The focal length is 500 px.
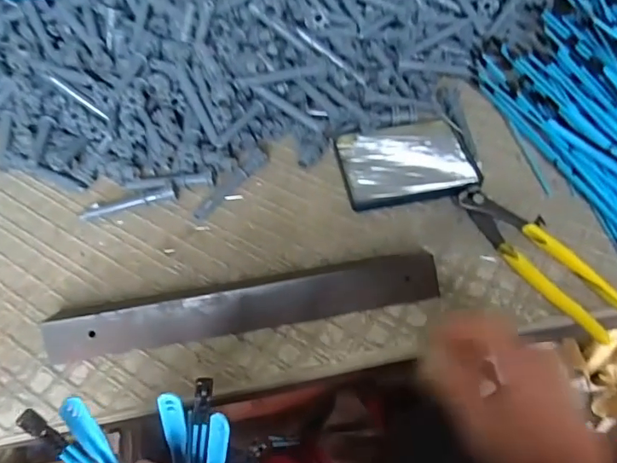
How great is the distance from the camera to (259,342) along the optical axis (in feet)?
1.292

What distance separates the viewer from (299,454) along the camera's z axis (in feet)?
3.334

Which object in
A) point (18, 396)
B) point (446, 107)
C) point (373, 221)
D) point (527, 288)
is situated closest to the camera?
point (18, 396)

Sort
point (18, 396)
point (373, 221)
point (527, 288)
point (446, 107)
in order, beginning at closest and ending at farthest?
point (18, 396) → point (527, 288) → point (373, 221) → point (446, 107)

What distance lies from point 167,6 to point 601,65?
1.494 ft

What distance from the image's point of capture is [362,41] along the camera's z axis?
0.571 meters

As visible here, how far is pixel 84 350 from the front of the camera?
1.269ft

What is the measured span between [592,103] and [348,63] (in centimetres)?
25.3

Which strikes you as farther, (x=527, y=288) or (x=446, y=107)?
(x=446, y=107)

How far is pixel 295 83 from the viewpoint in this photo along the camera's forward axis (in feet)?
1.730

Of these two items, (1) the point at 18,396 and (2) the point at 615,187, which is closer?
(1) the point at 18,396

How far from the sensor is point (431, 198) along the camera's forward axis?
0.482 metres

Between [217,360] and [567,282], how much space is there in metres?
0.296

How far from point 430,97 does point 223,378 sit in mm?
371

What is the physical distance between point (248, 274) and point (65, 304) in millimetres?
158

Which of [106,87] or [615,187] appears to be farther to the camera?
[106,87]

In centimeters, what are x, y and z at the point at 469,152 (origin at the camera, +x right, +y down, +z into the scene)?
(16.1, -7.9, 50.3)

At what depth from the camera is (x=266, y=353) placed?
1.271 feet

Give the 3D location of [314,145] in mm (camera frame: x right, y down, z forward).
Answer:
(5, -87, 505)

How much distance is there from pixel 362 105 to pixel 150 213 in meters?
0.241

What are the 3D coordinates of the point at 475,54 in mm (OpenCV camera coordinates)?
(191, -203, 584)

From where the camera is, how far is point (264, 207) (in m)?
0.474

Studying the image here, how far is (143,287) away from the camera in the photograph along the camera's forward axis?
428mm
